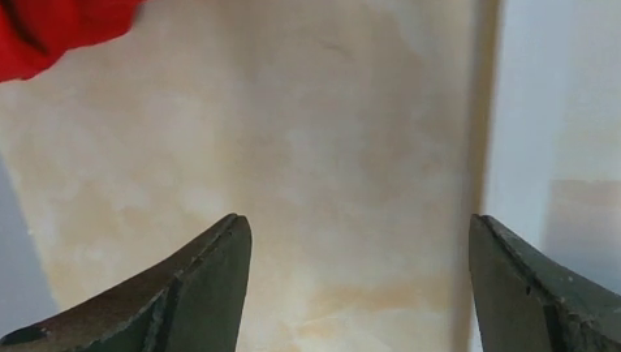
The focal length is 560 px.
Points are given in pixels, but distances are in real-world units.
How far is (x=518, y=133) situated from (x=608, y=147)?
2.3 cm

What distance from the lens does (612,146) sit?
14.2 cm

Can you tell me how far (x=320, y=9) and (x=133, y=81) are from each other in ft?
0.24

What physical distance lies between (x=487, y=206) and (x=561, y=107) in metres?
0.04

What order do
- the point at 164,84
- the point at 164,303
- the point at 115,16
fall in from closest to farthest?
the point at 164,303 < the point at 115,16 < the point at 164,84

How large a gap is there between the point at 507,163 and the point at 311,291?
8.1 cm

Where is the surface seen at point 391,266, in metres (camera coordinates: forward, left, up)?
(0.181, -0.026, -0.029)

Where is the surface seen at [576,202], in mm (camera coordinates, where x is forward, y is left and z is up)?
(151, -74, -7)

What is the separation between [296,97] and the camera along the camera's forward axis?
17.4cm

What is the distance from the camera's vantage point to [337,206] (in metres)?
0.18

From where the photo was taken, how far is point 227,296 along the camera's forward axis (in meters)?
0.13

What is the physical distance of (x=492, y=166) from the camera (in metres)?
0.16

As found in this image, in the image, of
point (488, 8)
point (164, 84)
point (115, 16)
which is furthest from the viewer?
point (164, 84)

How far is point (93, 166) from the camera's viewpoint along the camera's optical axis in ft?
0.71

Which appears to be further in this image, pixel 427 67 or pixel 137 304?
pixel 427 67

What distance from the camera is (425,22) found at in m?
0.15

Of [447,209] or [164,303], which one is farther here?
[447,209]

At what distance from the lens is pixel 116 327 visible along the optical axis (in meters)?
0.08

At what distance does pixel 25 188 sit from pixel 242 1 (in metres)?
0.13

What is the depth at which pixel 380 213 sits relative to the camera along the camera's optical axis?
0.18 m

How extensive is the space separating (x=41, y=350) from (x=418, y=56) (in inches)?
4.75

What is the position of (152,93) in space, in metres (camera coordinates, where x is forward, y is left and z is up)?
(0.195, 0.053, 0.028)

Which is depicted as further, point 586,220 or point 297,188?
point 297,188
